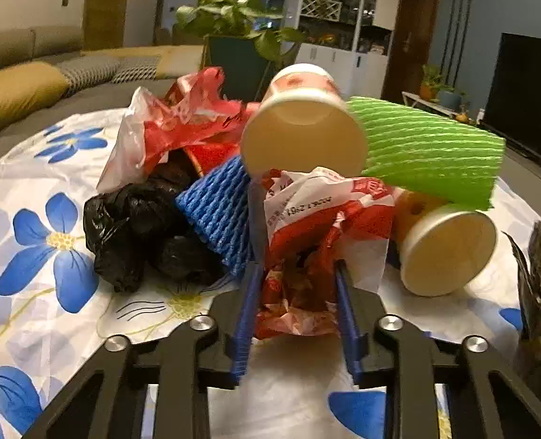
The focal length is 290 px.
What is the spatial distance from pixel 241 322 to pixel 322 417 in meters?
0.070

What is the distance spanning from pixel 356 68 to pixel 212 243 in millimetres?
4856

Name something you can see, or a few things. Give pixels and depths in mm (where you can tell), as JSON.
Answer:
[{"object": "flowered tablecloth", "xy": [40, 324]}, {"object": "crumpled black bag", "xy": [130, 224], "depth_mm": 147}, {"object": "paper cup", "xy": [305, 134]}, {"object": "green foam net", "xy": [433, 153]}, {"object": "red-and-white wrapper", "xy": [324, 219], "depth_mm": 115}, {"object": "blue foam net", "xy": [217, 215]}]

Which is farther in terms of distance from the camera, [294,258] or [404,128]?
[404,128]

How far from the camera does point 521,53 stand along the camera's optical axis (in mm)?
1191

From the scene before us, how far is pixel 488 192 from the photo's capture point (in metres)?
0.132

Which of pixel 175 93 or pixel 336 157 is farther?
pixel 175 93

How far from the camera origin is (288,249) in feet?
0.392

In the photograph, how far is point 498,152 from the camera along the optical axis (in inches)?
4.95

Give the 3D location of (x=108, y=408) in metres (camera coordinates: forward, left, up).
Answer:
(0.049, 0.039, -0.044)

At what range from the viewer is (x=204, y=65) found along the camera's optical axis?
1.872ft

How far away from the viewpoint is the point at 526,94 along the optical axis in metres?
1.252

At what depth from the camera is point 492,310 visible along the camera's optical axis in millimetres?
152

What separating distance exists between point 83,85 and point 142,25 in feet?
8.149

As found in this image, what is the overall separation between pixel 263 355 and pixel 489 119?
2.441 m

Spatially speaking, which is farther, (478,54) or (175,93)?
(478,54)

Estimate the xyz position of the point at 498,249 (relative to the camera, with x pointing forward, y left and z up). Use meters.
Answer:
(0.193, -0.196, -0.030)

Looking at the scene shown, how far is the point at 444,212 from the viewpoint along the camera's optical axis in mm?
144
